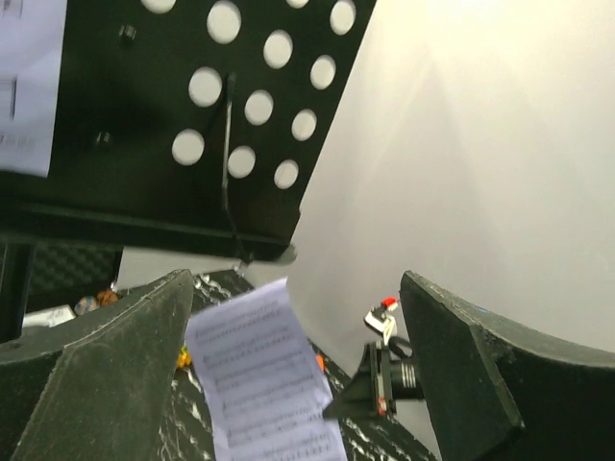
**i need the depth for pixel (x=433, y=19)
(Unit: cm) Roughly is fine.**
Maybe 74 cm.

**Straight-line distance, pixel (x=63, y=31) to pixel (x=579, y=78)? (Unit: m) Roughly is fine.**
Estimated: 0.72 m.

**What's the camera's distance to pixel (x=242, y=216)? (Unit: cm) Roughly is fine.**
I'd estimate 31 cm.

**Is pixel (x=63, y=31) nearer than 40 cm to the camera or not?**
Yes

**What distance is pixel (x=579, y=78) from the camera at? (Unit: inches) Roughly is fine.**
About 24 in.

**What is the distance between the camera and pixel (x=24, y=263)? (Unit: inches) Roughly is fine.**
Roughly 11 in from the viewpoint.

